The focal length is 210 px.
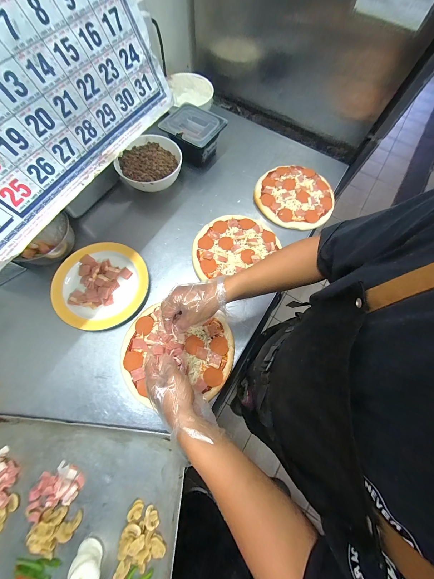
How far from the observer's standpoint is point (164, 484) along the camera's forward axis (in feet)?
1.400

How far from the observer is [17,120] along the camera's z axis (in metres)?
0.291

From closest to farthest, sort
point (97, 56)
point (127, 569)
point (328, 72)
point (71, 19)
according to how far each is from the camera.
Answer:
1. point (71, 19)
2. point (97, 56)
3. point (127, 569)
4. point (328, 72)

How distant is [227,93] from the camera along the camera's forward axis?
882mm

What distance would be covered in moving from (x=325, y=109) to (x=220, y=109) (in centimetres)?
41.8

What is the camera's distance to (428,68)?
641mm

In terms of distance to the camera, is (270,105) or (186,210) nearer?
(186,210)

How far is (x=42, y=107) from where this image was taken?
0.303m

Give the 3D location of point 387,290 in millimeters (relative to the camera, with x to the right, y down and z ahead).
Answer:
(171, 1, 211)

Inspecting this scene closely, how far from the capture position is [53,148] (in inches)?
12.92

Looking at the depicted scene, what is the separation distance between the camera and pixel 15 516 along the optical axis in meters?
0.412

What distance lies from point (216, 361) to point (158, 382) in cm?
19.1

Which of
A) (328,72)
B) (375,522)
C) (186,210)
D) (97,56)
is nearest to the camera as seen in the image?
(375,522)

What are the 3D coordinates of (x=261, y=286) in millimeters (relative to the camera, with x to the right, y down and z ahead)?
(82, -6, 389)

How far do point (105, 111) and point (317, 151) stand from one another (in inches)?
30.79

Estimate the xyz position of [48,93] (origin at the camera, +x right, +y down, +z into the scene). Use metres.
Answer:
(-0.243, -0.282, 0.304)

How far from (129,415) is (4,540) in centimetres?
29.3

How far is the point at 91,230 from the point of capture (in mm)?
702

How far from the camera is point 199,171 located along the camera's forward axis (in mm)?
755

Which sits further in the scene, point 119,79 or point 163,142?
point 163,142

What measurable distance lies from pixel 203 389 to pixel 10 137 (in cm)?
54.0

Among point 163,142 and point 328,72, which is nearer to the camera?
point 163,142

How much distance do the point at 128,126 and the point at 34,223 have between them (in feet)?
0.812
